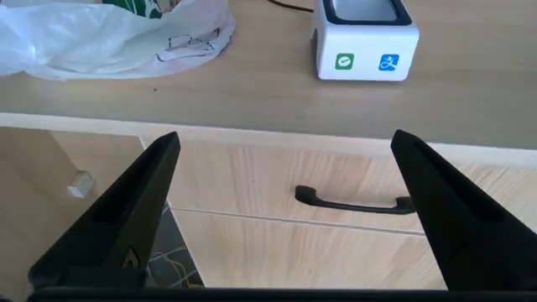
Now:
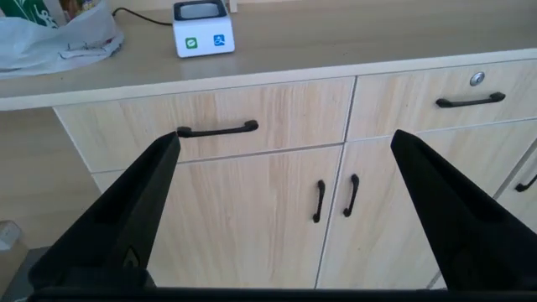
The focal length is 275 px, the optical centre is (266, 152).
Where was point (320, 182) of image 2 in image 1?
hidden
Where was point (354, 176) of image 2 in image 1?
hidden
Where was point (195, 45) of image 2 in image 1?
[348, 65]
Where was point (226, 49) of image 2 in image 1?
[396, 76]
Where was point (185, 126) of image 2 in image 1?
[308, 186]
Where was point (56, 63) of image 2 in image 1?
[152, 66]
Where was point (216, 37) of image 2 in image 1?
[385, 57]
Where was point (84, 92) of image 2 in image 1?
[184, 129]
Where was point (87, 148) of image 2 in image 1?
[172, 186]
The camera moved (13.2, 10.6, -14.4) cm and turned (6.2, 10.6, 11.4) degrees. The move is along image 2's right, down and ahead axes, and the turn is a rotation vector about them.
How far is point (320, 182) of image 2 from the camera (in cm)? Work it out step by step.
In image 1: hidden, so can't triangulate
Depth by eye ~ 57.9 cm
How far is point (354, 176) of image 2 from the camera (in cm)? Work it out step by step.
In image 1: hidden, so can't triangulate
Depth by eye ~ 59.5 cm
